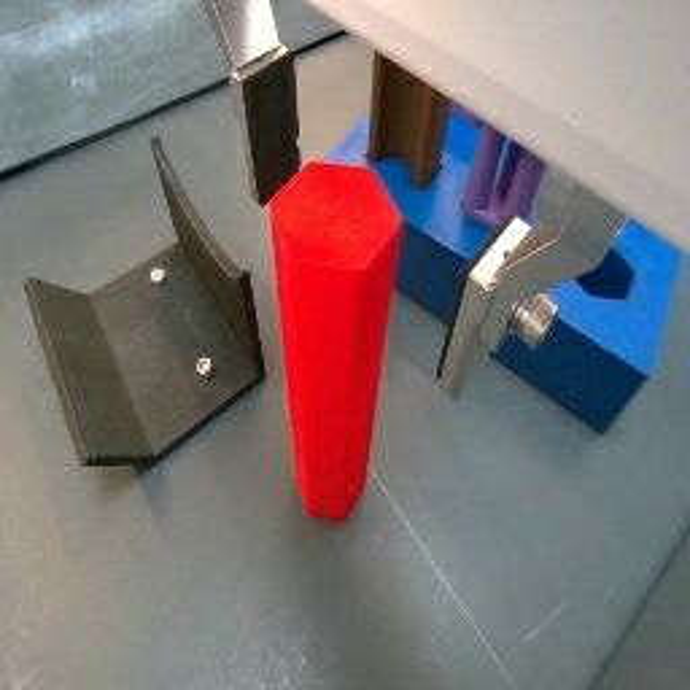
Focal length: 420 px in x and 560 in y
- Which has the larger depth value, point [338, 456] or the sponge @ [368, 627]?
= not visible
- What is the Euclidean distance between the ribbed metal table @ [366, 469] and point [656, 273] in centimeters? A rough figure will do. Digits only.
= not in view
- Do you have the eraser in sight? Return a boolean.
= false
- Point to an upright peg.
= [330, 338]
